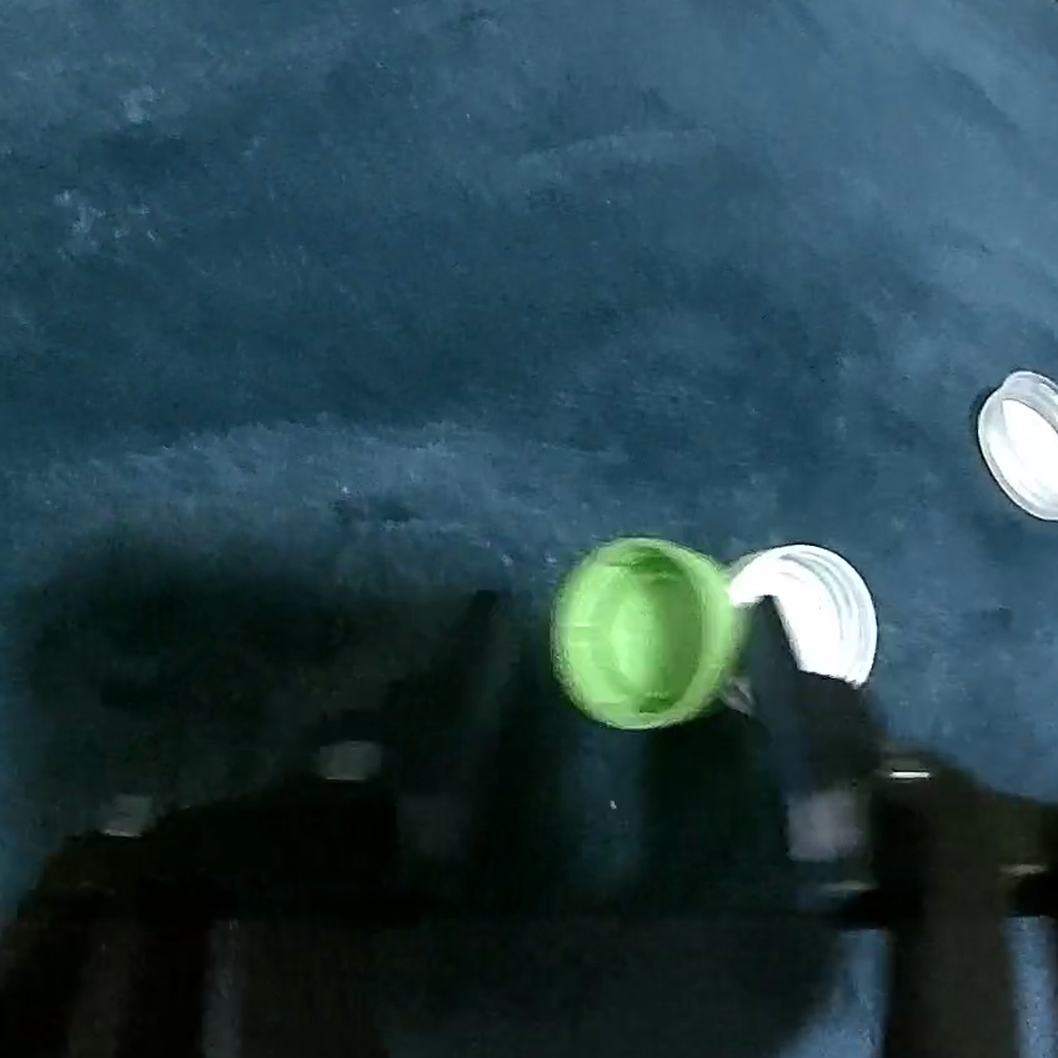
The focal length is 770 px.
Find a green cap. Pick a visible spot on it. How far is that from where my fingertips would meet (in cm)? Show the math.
Where the fingertips would meet: at (636, 625), depth ~ 13.1 cm
Green cap: at (650, 630), depth ~ 11.9 cm
Forward = object depth - fingertip depth = 11.9 - 13.1 = -1.2 cm
Right of the fingertips ~ 0.2 cm
Down from the fingertips ~ -0.2 cm
Distance = sqrt(forward**2 + right**2 + down**2) = sqrt((-1.2)**2 + 0.2**2 + (-0.2)**2) = 1.2 cm
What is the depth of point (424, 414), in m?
0.133
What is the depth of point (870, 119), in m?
0.233
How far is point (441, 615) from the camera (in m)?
0.119
